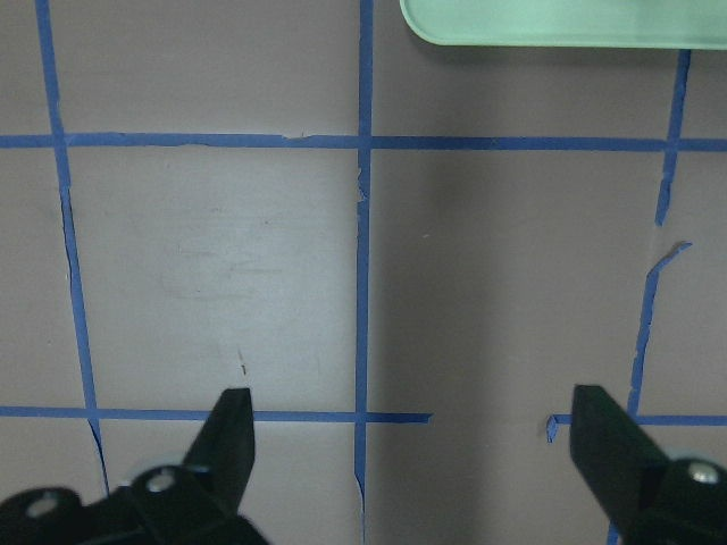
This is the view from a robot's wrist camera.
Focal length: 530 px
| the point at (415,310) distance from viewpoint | 17.6 inches |
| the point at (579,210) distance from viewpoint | 16.7 inches |
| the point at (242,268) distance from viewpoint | 17.1 inches |
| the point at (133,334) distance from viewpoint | 17.8 inches |
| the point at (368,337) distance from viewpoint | 17.8 inches |
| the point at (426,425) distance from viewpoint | 18.6 inches |
